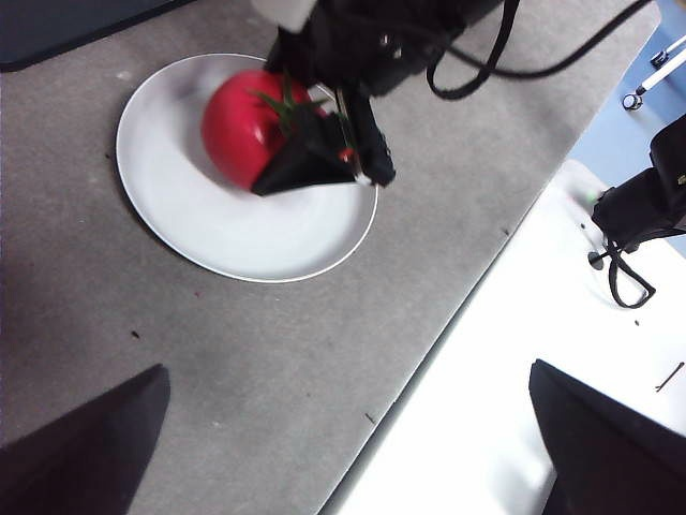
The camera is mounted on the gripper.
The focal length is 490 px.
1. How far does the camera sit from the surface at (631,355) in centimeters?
about 46.2 centimeters
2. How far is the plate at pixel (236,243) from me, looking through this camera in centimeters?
about 33.6 centimeters
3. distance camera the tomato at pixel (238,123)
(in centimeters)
about 30.4 centimeters
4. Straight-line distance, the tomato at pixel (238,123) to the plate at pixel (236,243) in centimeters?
about 8.0 centimeters
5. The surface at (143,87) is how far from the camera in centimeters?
about 33.5 centimeters
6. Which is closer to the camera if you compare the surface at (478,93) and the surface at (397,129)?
the surface at (397,129)
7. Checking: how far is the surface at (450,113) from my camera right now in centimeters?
about 48.3 centimeters
